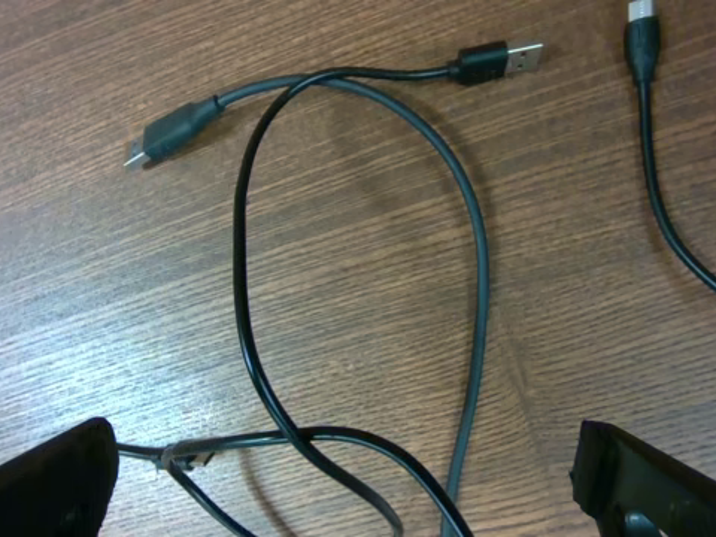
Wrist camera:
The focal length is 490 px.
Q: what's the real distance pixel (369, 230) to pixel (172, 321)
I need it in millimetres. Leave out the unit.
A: 87
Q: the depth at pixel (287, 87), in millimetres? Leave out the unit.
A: 197
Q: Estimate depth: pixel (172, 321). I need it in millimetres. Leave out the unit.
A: 194
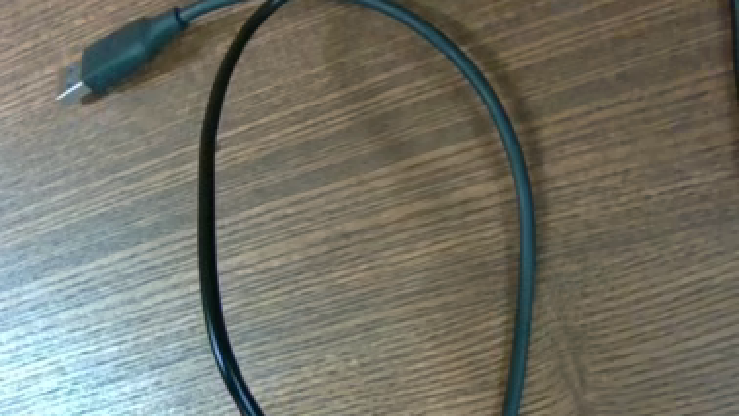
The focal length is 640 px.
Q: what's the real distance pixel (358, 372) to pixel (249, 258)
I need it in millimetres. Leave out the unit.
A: 46
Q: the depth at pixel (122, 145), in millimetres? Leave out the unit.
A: 201
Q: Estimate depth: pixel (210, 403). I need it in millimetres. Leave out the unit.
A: 182
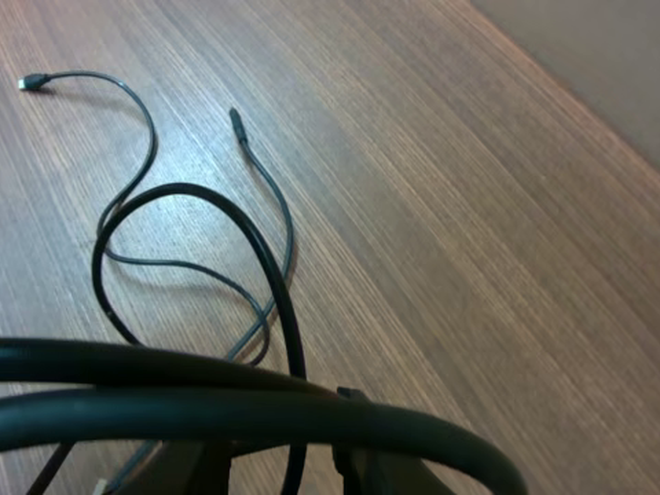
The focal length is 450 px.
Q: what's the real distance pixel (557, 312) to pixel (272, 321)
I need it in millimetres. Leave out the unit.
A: 178
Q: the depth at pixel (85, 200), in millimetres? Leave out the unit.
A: 292
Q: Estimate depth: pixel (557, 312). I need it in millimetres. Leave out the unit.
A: 292
